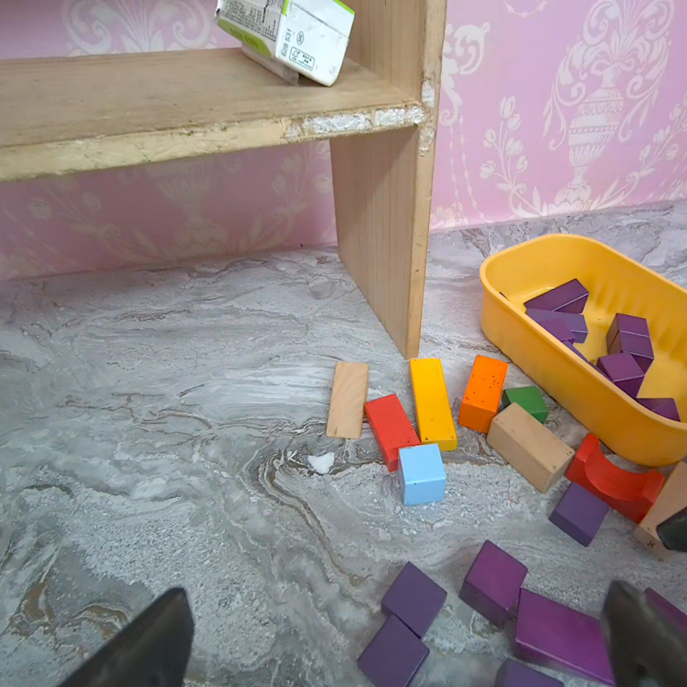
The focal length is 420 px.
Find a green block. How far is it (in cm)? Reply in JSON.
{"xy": [525, 397], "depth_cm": 37.1}
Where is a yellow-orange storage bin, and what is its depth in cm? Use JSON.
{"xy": [525, 270], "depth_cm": 47.0}
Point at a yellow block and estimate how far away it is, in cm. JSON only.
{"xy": [434, 415], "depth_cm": 35.3}
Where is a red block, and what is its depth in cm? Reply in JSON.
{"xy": [393, 430], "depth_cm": 34.1}
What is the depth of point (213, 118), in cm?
23.3
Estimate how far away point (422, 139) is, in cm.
28.3
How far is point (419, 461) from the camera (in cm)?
30.5
